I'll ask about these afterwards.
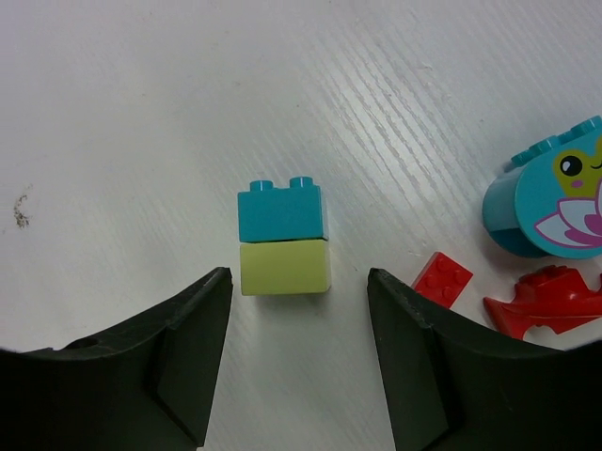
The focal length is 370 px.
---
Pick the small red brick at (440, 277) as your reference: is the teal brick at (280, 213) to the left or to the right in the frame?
Left

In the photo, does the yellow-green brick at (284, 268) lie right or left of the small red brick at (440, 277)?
Left

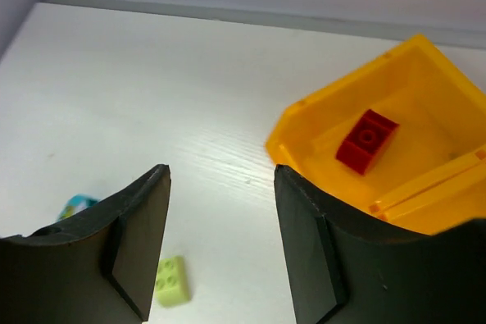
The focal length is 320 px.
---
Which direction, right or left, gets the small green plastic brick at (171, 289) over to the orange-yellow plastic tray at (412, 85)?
Right

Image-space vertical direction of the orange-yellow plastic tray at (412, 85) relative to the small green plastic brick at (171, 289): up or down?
Up

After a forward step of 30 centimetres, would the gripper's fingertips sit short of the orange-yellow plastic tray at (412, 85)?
Nope

